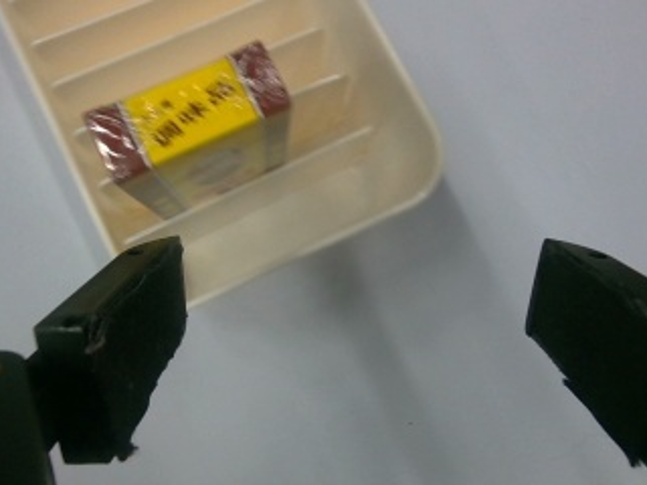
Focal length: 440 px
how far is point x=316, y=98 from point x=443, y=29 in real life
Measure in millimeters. About 129 mm.
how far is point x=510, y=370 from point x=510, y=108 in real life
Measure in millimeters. About 161 mm.
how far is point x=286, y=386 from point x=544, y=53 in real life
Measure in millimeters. About 264 mm.
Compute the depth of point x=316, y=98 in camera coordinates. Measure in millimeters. Depth: 208 mm.
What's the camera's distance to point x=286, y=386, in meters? 0.245 m from the camera.
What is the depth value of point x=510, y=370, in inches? 10.2 in from the camera.
